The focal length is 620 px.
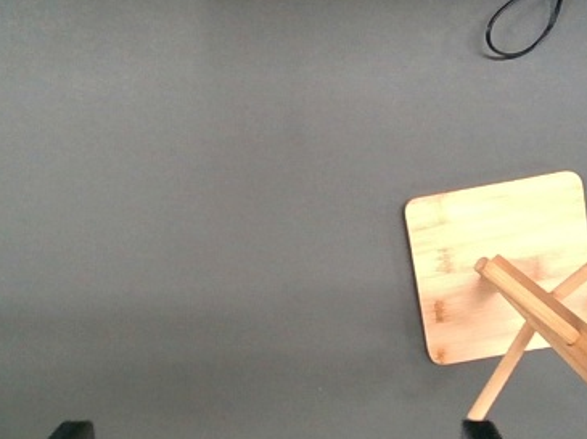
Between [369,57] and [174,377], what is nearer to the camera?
[369,57]

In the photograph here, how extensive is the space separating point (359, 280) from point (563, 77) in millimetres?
261

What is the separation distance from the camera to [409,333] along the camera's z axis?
0.593m

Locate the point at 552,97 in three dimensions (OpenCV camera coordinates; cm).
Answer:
(23.3, -11.0, 55.5)

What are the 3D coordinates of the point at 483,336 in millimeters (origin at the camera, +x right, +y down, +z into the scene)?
(179, 111, 582)

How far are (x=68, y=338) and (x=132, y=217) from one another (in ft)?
0.456

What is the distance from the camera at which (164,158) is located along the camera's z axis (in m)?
0.585

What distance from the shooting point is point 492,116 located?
22.06 inches

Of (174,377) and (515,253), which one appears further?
(174,377)

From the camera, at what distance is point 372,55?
560 millimetres

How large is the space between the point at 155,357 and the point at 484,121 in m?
0.386

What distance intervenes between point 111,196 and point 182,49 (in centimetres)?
15.3

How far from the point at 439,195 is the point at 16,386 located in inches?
17.95

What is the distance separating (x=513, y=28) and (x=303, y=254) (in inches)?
11.00

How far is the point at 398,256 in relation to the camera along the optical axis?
0.583m

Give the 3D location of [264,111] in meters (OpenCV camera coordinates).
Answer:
(-0.026, -0.099, 0.573)

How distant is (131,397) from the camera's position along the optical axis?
2.032 feet

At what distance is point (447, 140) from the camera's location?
0.566 m

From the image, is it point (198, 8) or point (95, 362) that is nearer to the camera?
point (198, 8)

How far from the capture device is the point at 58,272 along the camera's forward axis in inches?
23.88

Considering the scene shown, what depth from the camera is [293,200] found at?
58.2cm
